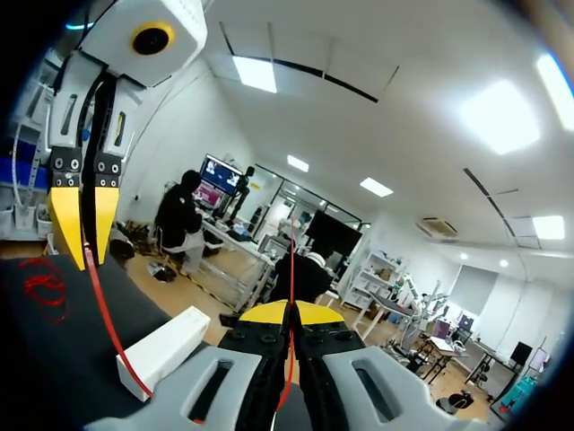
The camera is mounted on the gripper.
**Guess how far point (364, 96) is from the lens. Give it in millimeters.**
1503 millimeters.

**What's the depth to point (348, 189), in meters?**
4.558 meters.

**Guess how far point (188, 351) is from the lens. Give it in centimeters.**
32.2 centimeters.

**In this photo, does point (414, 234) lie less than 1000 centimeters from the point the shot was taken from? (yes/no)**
Yes.

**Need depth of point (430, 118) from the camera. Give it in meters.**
1.233 meters.

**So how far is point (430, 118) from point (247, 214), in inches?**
175.9 inches.

